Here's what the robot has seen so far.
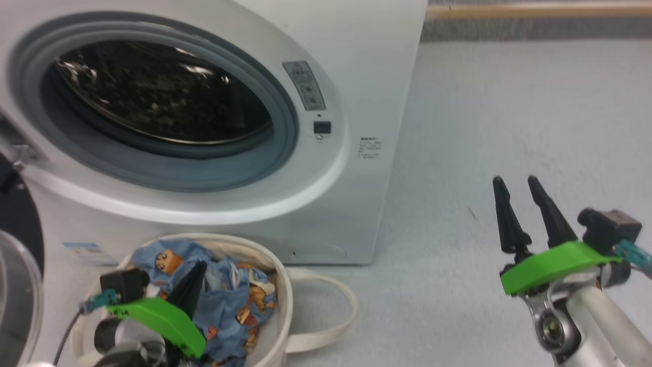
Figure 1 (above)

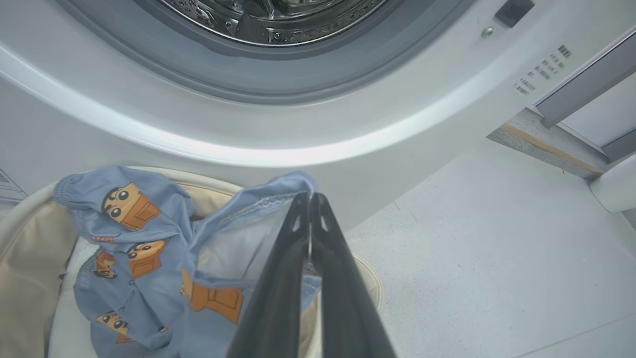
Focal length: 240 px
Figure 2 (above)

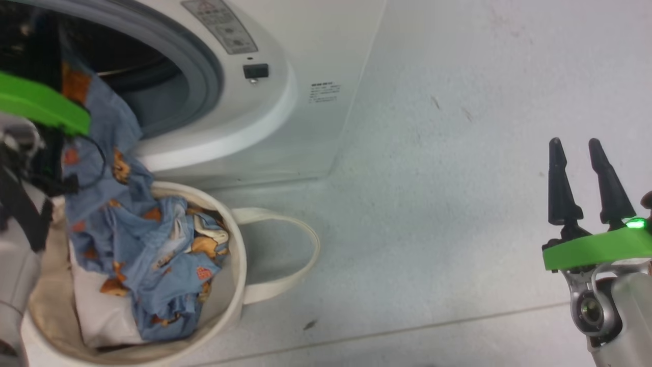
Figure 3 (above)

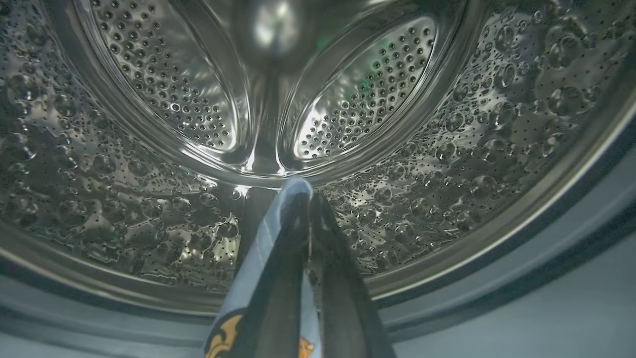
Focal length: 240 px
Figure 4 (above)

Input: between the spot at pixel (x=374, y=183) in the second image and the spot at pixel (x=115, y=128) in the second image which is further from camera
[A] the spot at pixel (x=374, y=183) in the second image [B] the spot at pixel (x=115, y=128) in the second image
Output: [A] the spot at pixel (x=374, y=183) in the second image
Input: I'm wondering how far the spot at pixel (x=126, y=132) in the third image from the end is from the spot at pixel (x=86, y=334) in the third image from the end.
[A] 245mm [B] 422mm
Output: [A] 245mm
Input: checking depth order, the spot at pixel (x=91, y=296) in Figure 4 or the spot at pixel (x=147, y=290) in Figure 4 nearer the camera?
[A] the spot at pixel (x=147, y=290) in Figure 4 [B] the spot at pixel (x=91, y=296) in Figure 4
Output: [B] the spot at pixel (x=91, y=296) in Figure 4
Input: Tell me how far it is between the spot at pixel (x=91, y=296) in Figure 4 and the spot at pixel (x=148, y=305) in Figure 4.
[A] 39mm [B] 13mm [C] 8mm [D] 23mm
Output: [A] 39mm
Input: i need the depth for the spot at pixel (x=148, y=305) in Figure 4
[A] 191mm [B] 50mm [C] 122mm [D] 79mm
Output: [A] 191mm
